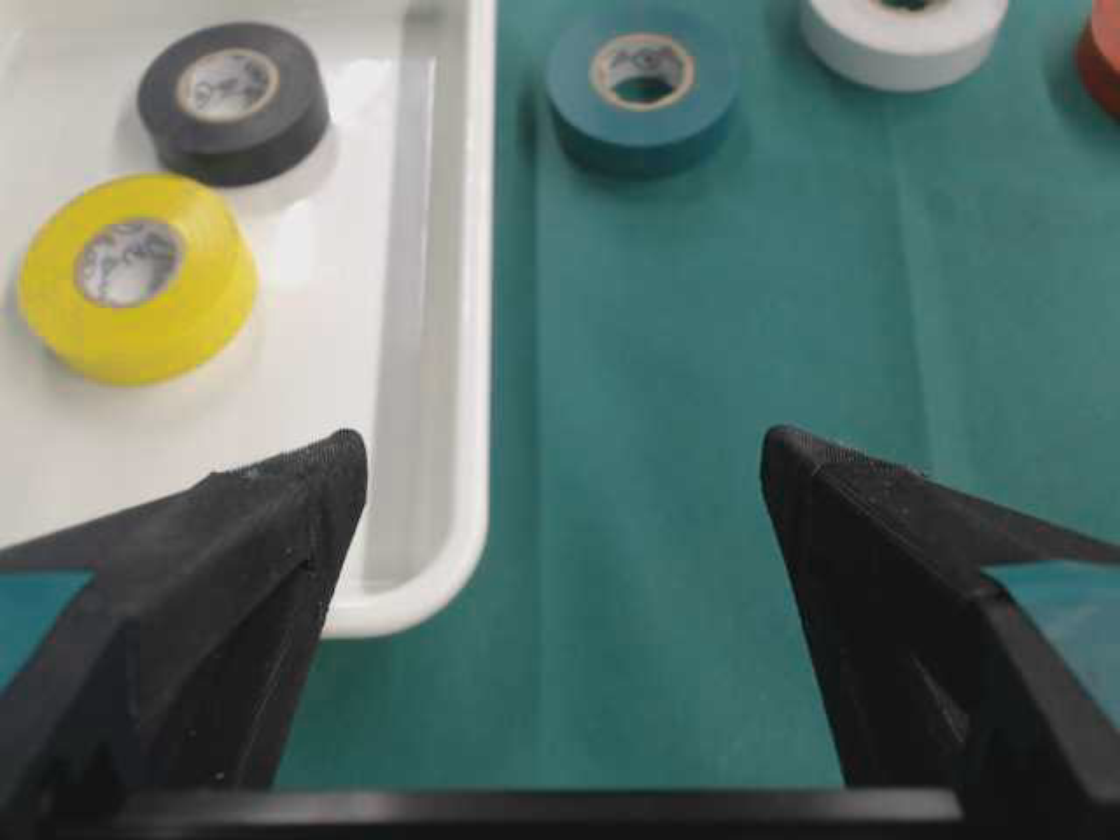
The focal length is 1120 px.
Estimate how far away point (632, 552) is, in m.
0.34
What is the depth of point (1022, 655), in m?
0.09
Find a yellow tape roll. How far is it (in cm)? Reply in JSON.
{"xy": [137, 280], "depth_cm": 37.9}
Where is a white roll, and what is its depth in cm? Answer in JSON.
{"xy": [888, 44], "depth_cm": 40.8}
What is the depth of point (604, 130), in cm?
39.8
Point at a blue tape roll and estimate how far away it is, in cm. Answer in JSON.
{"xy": [651, 130], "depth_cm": 39.7}
